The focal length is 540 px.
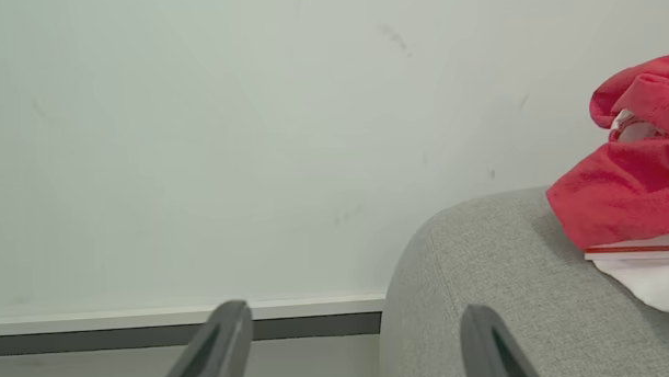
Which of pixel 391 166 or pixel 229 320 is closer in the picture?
pixel 229 320

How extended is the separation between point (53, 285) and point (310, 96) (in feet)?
1.543

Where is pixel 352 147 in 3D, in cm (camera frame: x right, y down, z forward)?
(2.1, -5.1, 70.3)

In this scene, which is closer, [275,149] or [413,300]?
[413,300]

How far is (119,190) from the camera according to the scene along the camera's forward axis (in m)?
0.727

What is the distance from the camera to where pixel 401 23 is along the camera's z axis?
2.122 feet

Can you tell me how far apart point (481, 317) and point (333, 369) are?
27.49 inches

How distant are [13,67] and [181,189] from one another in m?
0.230

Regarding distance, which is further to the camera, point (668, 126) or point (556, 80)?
point (556, 80)

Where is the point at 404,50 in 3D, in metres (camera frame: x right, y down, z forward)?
(0.081, -0.158, 0.658)

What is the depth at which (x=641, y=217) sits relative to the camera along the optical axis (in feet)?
0.973

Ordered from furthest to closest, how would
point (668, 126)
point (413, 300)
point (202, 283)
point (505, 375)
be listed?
point (202, 283) > point (413, 300) > point (668, 126) > point (505, 375)

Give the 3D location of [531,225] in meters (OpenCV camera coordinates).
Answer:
(0.146, 0.027, 0.392)

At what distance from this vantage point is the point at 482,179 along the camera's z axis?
2.357 ft

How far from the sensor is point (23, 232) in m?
0.750

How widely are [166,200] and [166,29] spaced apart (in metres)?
0.213

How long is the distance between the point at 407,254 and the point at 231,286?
38.5 cm

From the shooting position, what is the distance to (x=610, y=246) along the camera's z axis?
318 mm

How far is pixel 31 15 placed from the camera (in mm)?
646

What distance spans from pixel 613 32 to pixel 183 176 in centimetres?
55.7

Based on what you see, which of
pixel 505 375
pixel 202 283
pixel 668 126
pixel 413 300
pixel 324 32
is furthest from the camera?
pixel 202 283

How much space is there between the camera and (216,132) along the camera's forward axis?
69.6 cm

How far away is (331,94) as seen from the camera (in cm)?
67.8
